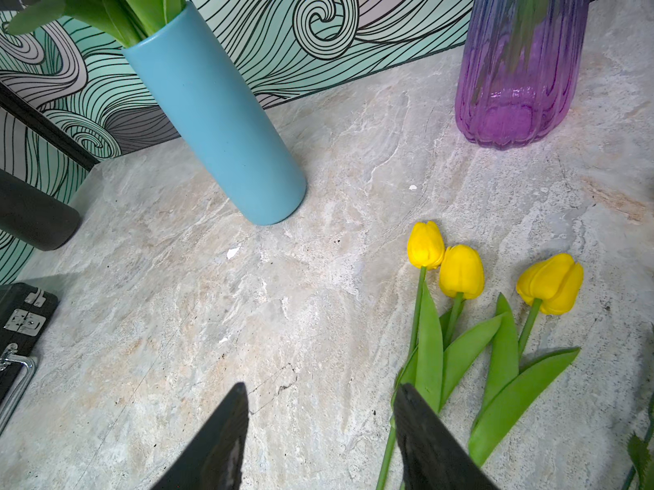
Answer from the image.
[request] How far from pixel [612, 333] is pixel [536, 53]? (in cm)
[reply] In the real scene, pixel [536, 53] and pixel [612, 333] are separated by 22cm, point to point.
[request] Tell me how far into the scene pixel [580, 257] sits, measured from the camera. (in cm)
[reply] Pixel [580, 257] appears at a camera distance of 24cm.
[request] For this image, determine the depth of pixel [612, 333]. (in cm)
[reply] In camera coordinates, pixel [612, 333] has a depth of 21cm.
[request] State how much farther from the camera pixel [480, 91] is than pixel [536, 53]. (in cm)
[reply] The camera's distance to pixel [480, 91] is greater than its distance to pixel [536, 53] by 5cm.
